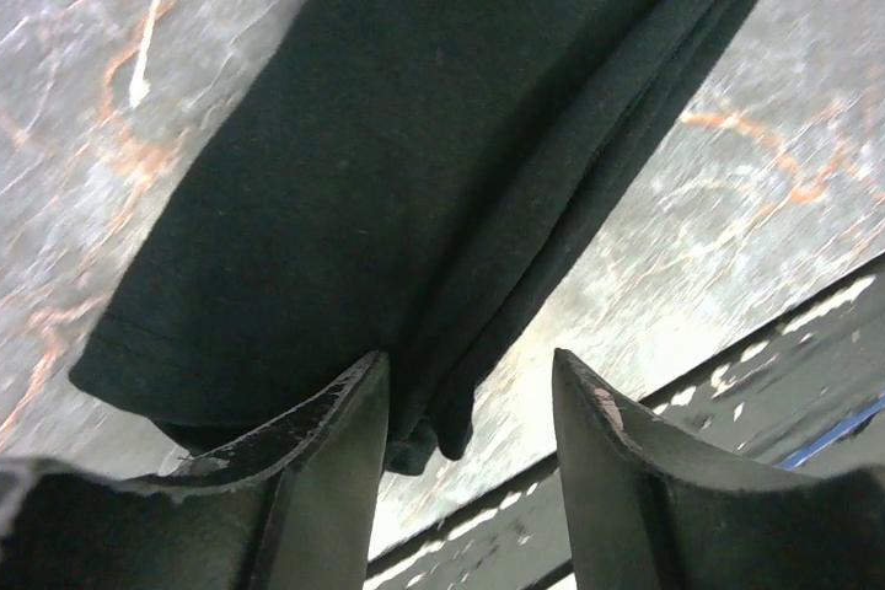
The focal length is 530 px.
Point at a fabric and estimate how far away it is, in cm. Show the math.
Pixel: (411, 175)
Edges: (251, 87), (556, 285)
Size in the image = √((556 - 251)² + (285 - 87)²) = 364 px
True size ≈ 9.9 cm
Distance from the camera = focal length · true size / size in the image = 530 · 9.9 / 364 = 14.4 cm
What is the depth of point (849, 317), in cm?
21.4
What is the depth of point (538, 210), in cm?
15.3
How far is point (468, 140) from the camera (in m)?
0.14
